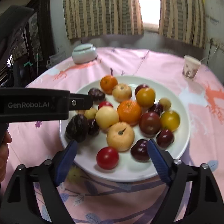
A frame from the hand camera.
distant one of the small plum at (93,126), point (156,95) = point (156,95)
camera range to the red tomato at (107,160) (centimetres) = 13.0
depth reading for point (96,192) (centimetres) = 12.4
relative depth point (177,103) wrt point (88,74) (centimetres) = -17.2
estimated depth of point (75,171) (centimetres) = 14.9
